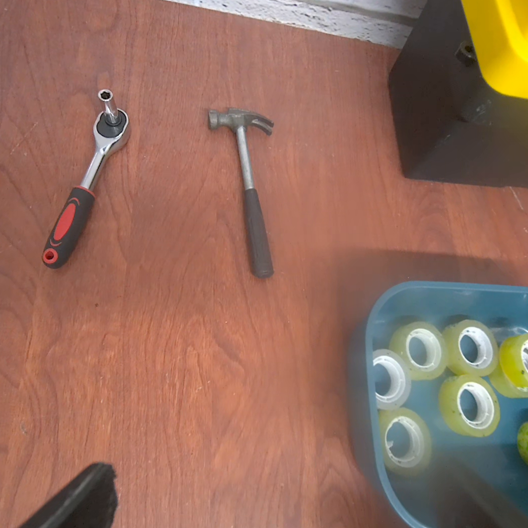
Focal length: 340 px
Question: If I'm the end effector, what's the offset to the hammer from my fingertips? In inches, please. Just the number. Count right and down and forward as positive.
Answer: -1.5, -2.7, 12.3

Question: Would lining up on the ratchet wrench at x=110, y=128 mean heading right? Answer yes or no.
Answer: no

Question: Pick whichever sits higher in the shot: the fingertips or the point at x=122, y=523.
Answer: the fingertips

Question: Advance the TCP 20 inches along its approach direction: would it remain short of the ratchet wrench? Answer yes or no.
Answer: no

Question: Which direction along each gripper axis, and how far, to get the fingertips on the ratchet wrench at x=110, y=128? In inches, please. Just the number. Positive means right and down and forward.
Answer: -6.1, -2.4, 10.9

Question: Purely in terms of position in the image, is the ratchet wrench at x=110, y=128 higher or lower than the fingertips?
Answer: higher

